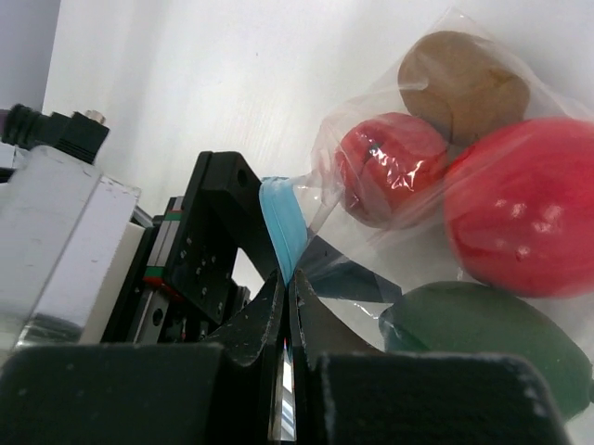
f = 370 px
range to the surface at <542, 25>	19.5 cm
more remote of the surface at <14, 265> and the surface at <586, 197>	The surface at <586, 197>
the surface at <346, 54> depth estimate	26.5 cm
